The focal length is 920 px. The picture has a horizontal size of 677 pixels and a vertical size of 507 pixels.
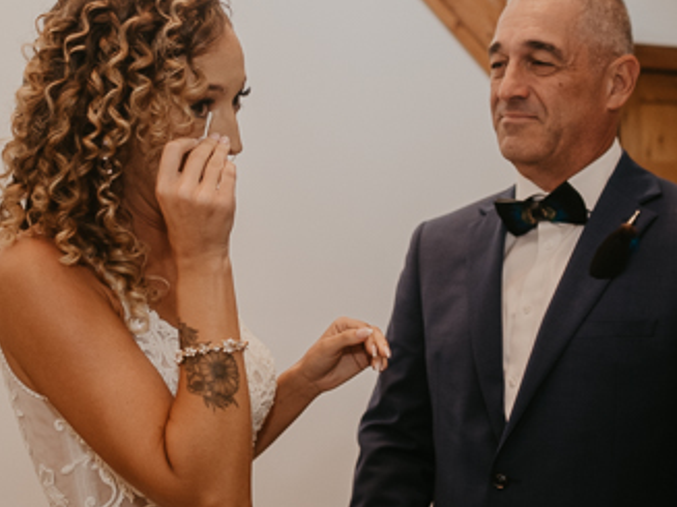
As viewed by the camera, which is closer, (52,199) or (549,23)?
(52,199)

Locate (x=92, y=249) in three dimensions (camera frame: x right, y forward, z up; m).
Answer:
(-0.33, 1.22, 0.01)

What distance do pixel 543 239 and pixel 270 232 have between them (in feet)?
5.11

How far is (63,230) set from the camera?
47.4 inches

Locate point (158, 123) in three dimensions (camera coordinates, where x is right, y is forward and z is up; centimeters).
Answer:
(-24, 124, 18)

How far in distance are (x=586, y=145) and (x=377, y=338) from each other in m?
0.48

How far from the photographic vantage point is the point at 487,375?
140 centimetres

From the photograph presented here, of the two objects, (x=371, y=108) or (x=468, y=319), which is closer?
(x=468, y=319)

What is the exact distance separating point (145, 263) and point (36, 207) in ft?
0.57

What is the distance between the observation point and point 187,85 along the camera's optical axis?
4.08 feet

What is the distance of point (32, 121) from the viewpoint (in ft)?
4.18

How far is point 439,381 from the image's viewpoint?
58.8 inches

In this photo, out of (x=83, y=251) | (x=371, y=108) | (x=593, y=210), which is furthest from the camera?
(x=371, y=108)

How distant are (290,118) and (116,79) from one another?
69.6 inches

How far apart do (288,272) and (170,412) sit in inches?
72.2

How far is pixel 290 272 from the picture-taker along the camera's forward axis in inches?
117

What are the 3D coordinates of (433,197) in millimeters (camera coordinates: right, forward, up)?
(328, 3157, 191)

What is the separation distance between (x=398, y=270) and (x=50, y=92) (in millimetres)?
1960

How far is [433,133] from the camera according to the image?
3156mm

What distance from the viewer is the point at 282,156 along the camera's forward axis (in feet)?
9.73

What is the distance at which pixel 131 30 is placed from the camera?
1.24m

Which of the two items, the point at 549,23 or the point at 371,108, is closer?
the point at 549,23

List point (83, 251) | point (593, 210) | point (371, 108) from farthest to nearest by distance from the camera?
point (371, 108), point (593, 210), point (83, 251)
